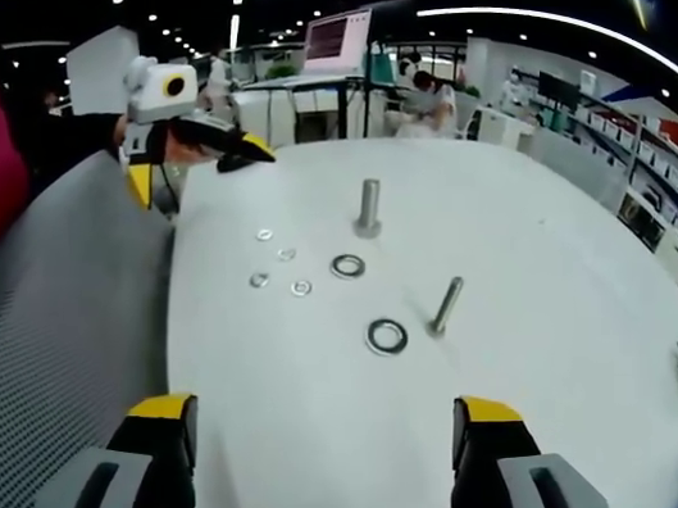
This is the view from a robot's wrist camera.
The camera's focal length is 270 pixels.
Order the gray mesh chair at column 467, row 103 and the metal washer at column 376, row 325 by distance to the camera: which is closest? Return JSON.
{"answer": "metal washer"}

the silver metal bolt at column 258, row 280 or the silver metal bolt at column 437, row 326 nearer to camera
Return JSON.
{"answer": "silver metal bolt at column 437, row 326"}

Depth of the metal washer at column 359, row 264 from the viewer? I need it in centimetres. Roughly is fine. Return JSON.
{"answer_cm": 28}

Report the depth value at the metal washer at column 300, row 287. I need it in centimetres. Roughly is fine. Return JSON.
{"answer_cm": 26}

